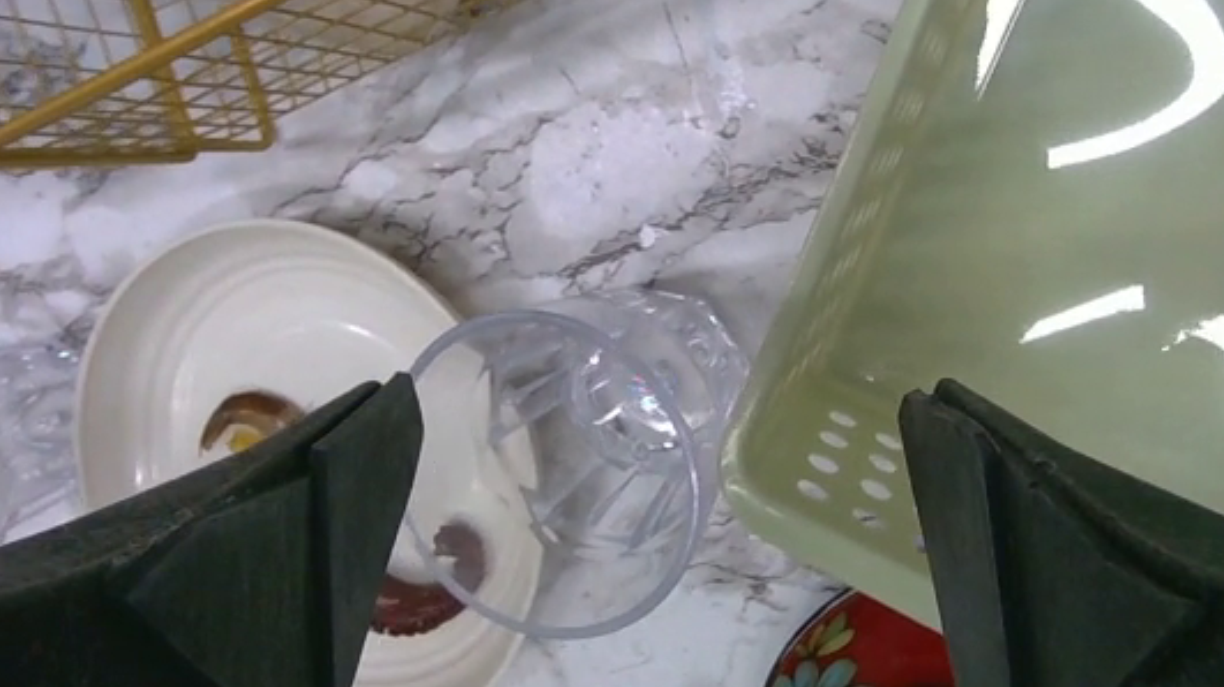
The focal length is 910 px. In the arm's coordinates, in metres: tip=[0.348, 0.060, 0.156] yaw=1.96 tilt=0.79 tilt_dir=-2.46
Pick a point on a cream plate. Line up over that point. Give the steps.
Cream plate: at (273, 305)
Where the gripper would land: (750, 336)
Gap right in the picture ≈ -0.198 m
Gap up in the picture ≈ -0.008 m (as if seen from straight overhead; perspective puts the point's pixel above the landing spot)
Picture right, in the arm's axes = (cos(yaw), sin(yaw)) = (cos(1.96), sin(1.96)) = (-0.379, 0.925)
Picture up, in the arm's axes = (-sin(yaw), cos(yaw)) = (-0.925, -0.379)
Move = gap right × picture right + gap up × picture up = -0.198 × (-0.379, 0.925) + (-0.008) × (-0.925, -0.379) = (0.082, -0.180) m
New position = tip + move = (0.348, 0.060) + (0.082, -0.180) = (0.430, -0.120) m
Distance to move = √(0.082² + (-0.180)²) = 0.198 m
Already lined up (within 0.02 m)? 0.198 ≥ 0.02, so no
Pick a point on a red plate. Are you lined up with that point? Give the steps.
Red plate: at (858, 658)
Where the gripper would land: (750, 336)
Gap right in the picture ≈ 0.016 m
Gap up in the picture ≈ -0.118 m
Picture right, in the arm's axes = (cos(yaw), sin(yaw)) = (cos(1.96), sin(1.96)) = (-0.379, 0.925)
Picture up, in the arm's axes = (-sin(yaw), cos(yaw)) = (-0.925, -0.379)
Move = gap right × picture right + gap up × picture up = 0.016 × (-0.379, 0.925) + (-0.118) × (-0.925, -0.379) = (0.103, 0.060) m
New position = tip + move = (0.348, 0.060) + (0.103, 0.060) = (0.451, 0.120) m
Distance to move = √(0.103² + 0.060²) = 0.119 m
Lined up (within 0.02 m)? 0.119 ≥ 0.02, so no
